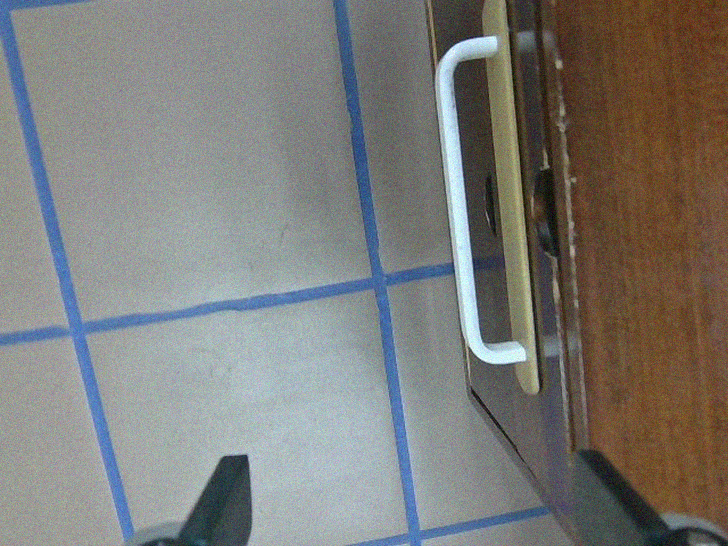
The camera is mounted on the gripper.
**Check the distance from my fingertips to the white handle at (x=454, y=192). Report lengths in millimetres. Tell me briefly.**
About 153 millimeters from the white handle at (x=454, y=192).

